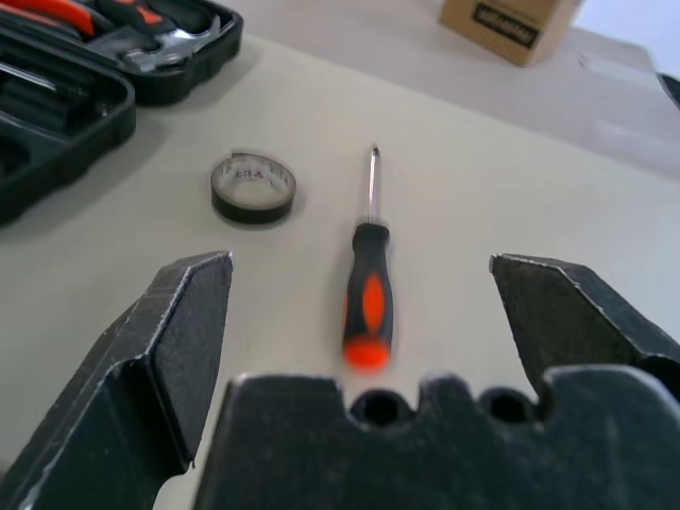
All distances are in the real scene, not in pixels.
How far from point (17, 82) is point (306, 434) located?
314 mm

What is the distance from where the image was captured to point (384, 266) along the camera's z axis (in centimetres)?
23.4

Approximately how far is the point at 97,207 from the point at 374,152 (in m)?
0.187

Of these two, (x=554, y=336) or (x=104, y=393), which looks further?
(x=554, y=336)

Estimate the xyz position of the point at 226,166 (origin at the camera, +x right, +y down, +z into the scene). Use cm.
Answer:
(-6.6, -5.4, 26.3)

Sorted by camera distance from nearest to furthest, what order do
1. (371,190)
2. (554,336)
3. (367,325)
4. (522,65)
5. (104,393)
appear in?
(104,393), (554,336), (367,325), (371,190), (522,65)

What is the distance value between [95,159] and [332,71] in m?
0.229

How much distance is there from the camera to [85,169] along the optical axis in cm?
24.2

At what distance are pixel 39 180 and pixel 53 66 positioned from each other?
102mm

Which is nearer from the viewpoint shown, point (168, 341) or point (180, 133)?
point (168, 341)

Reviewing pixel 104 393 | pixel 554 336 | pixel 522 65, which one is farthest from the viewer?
pixel 522 65

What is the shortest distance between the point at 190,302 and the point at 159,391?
17 millimetres

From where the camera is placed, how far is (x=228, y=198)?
0.795 feet

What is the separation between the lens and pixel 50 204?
0.225 metres

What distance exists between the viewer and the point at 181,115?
0.983ft

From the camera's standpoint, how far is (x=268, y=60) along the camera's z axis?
378 mm

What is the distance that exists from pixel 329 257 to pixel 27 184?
0.160 meters

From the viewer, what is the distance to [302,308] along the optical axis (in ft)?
0.713

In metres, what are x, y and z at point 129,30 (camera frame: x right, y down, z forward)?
(-0.157, -0.171, 0.320)

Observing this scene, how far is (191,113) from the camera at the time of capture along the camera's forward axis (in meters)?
0.303

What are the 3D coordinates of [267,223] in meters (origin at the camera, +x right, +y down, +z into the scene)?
(-0.039, -0.017, 0.248)

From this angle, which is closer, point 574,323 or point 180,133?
point 574,323

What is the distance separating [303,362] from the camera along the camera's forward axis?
198mm
